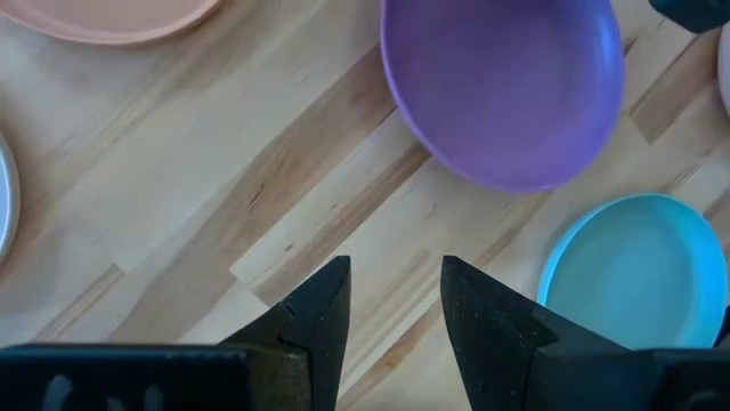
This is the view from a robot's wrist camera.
the purple plate seen at (501, 93) camera distance: 0.291 metres.
3D dist the purple plate seen at (501, 93) to the surface at (100, 37): 0.282 metres.
the surface at (540, 184) distance from viewpoint: 0.278 metres.
camera-to-surface at (146, 234) distance: 0.249 metres.
